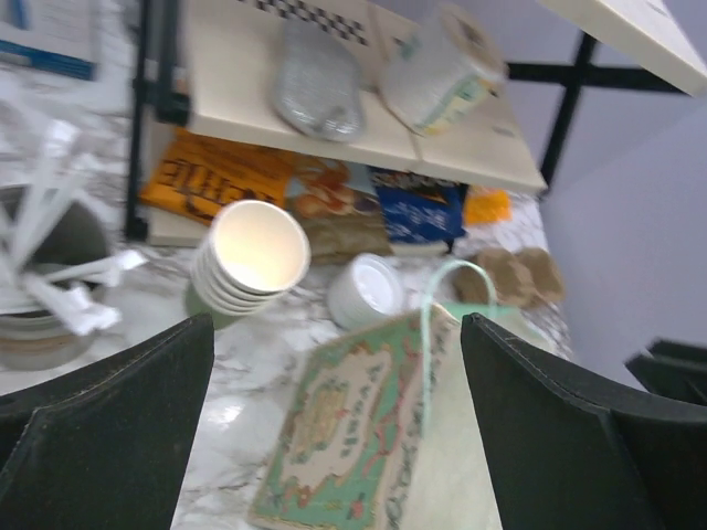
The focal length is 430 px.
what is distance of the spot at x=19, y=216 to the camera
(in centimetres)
Close to 33.2 centimetres.

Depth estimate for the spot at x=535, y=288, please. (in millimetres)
806 millimetres.

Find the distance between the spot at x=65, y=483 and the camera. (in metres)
The spot at x=65, y=483 sits about 0.073 metres away.

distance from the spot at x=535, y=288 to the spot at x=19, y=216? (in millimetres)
About 766 millimetres.

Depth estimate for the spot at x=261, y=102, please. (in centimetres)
The spot at x=261, y=102 sits about 36.9 centimetres away.

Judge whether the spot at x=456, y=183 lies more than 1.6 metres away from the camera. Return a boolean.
False

